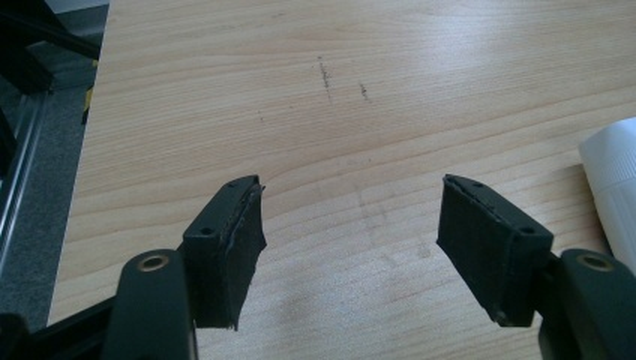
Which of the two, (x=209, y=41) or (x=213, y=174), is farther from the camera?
(x=209, y=41)

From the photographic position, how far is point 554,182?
15.8cm

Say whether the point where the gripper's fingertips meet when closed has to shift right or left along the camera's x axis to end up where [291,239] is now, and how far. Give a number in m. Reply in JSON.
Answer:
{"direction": "left", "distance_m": 0.022}

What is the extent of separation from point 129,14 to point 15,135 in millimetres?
1192

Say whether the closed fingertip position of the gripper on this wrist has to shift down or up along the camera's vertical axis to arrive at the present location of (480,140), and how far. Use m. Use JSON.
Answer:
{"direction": "up", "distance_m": 0.029}

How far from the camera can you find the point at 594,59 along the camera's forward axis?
198mm

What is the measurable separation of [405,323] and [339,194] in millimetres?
65

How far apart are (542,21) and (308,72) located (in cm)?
16.4

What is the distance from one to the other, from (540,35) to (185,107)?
23.5cm

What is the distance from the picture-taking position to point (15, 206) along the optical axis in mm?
973

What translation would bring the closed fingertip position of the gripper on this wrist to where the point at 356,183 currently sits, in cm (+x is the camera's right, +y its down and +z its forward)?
(1.0, -0.6, 5.1)

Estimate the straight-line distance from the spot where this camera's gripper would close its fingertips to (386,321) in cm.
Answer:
5.6

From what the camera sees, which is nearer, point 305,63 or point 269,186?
point 269,186

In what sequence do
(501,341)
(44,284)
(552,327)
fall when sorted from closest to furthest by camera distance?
(552,327) → (501,341) → (44,284)

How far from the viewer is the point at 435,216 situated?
0.501ft

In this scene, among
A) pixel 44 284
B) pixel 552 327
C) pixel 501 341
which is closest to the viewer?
pixel 552 327

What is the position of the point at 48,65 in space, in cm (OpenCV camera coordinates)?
(-107.8, -46.0, 129.2)

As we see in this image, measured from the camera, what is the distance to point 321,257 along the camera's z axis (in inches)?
5.77

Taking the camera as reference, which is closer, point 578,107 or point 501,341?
point 501,341

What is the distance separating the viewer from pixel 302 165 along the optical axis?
17.3 centimetres

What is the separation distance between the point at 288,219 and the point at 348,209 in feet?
0.096

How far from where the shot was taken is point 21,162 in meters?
1.033

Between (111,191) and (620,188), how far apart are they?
0.767 ft

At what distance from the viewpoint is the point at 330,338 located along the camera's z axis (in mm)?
129

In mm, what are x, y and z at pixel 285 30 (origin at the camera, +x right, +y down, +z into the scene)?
(-23, -107, 233)

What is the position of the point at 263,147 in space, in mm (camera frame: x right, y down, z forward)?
(-31, -18, 181)

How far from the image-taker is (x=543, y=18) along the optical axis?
8.70 inches
